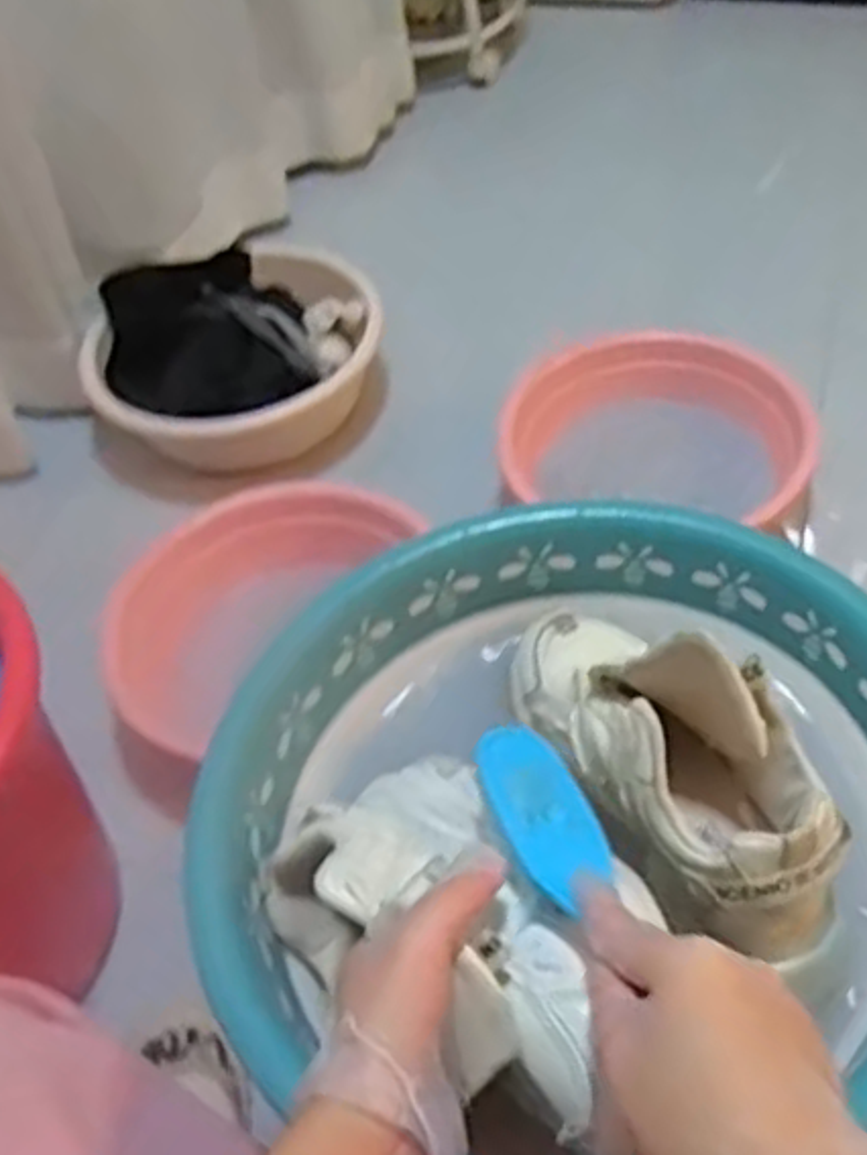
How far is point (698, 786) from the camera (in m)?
0.524
